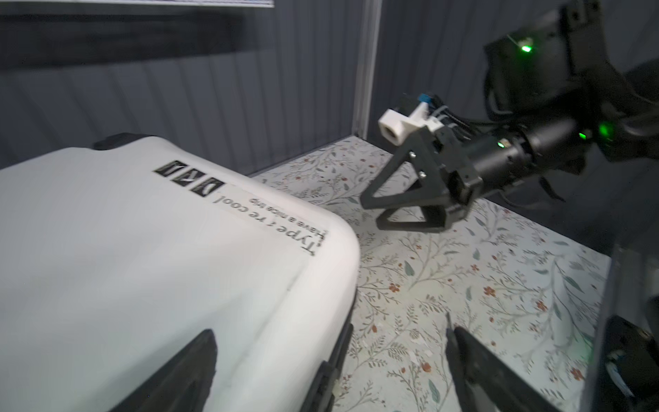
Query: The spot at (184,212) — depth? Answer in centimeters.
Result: 20.9
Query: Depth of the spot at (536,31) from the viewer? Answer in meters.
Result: 0.177
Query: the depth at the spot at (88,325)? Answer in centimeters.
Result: 14.2
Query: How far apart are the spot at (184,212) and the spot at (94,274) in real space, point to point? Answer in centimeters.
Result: 6.9
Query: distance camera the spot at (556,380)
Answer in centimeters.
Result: 30.7
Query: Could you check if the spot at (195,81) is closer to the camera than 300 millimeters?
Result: no
